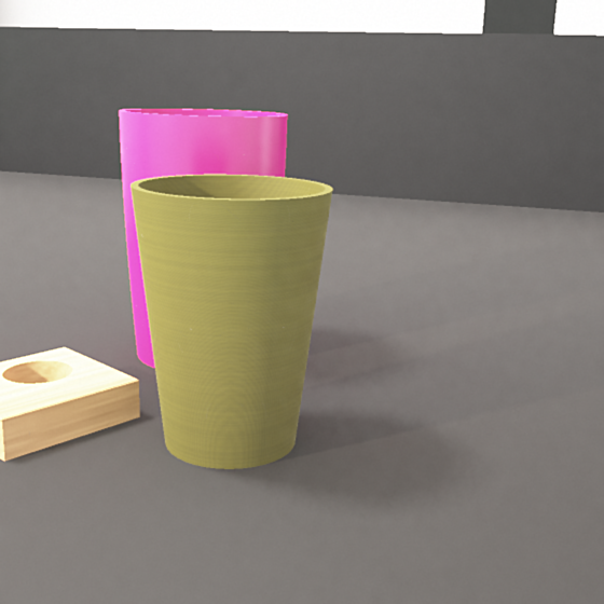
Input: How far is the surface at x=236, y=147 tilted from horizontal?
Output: About 89°.
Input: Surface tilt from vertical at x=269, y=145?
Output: About 1°.
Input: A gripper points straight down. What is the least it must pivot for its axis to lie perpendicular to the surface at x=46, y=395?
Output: About 0°.
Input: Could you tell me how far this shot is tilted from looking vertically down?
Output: About 75°.
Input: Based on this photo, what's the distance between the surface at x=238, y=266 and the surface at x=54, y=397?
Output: About 0.11 m.
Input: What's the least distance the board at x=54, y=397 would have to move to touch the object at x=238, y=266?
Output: About 0.02 m.
